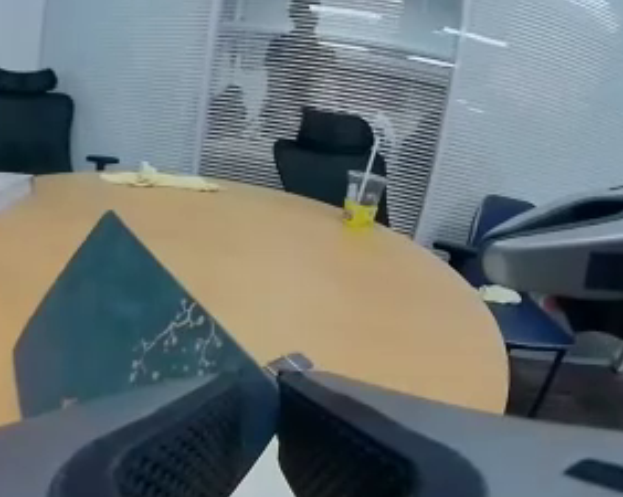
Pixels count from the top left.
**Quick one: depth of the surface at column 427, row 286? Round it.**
54 cm

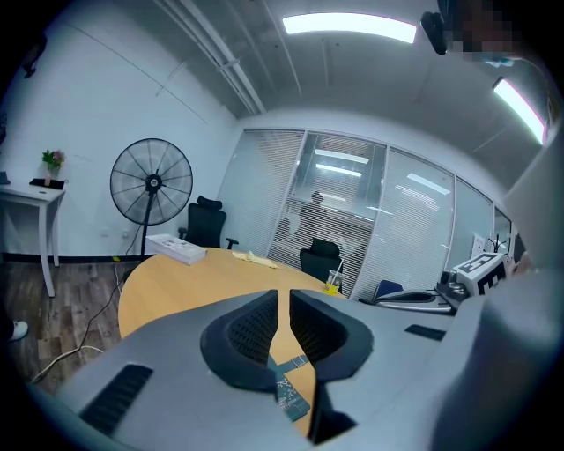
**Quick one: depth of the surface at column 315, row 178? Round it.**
154 cm

